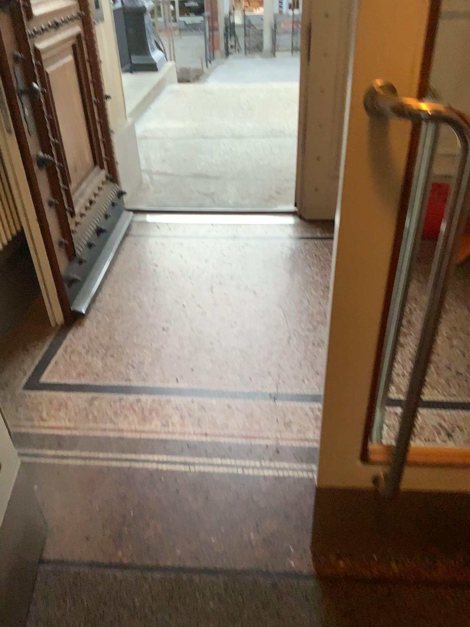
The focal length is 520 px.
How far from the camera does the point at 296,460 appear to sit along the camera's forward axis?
1.76 meters

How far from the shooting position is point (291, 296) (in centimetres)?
257

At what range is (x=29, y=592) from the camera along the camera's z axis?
141cm

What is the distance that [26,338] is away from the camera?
2.37 metres

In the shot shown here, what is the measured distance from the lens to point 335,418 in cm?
122

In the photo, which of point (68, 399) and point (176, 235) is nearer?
point (68, 399)

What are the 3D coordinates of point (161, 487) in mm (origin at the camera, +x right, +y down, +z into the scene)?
(-235, 586, 1689)

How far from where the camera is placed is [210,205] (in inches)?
140

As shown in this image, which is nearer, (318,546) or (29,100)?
(318,546)

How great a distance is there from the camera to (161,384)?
2096 mm

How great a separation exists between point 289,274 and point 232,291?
33cm

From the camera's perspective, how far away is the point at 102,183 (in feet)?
9.78

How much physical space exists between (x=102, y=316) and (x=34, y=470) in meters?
0.90

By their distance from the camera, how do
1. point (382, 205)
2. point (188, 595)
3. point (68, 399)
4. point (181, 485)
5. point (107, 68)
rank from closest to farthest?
1. point (382, 205)
2. point (188, 595)
3. point (181, 485)
4. point (68, 399)
5. point (107, 68)

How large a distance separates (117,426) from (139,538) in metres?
0.47

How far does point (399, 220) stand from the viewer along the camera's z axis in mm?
914

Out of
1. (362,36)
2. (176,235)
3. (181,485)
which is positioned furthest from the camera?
(176,235)

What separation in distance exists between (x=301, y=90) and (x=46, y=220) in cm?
175

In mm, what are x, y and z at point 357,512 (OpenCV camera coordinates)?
(344, 572, 1453)

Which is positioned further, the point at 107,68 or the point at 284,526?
the point at 107,68

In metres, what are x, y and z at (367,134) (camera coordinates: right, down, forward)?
(0.21, -0.27, 0.83)

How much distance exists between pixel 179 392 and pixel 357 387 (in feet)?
3.45

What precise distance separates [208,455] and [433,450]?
789 mm
